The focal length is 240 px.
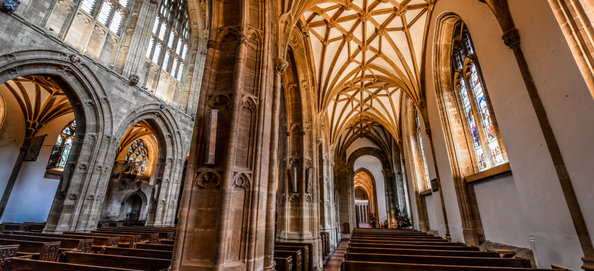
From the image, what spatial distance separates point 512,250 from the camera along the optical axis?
575 cm

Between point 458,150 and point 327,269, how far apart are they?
6010mm

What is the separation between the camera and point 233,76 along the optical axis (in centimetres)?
432

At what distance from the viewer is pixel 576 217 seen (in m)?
3.74

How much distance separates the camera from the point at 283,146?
381 inches

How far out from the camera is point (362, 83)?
47.3 feet

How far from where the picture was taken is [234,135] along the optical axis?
12.5 ft

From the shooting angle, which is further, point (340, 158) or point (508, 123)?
point (340, 158)

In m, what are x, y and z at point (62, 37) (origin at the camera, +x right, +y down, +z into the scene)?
(-8.09, -3.37, 8.10)

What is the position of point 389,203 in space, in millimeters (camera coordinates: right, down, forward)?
(8348, 6133, 21845)

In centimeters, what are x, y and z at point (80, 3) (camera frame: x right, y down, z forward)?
(-809, -492, 884)

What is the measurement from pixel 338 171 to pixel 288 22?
19.1 m

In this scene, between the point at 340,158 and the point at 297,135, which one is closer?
the point at 297,135

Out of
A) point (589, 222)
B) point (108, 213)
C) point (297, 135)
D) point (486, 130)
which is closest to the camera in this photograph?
point (589, 222)

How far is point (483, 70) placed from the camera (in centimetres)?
623

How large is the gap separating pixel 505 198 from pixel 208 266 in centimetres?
704

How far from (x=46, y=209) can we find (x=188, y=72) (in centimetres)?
1213

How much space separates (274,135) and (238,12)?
8.77ft

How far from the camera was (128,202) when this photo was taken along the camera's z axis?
19.8m

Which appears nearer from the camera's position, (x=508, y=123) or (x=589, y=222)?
(x=589, y=222)

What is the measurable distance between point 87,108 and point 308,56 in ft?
29.2

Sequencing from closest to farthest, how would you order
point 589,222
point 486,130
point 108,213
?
point 589,222 → point 486,130 → point 108,213

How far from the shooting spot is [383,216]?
23678mm
